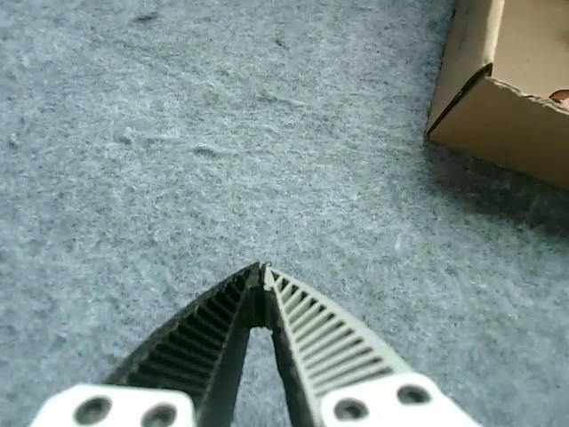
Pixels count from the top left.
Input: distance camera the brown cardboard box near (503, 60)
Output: 8.6 inches
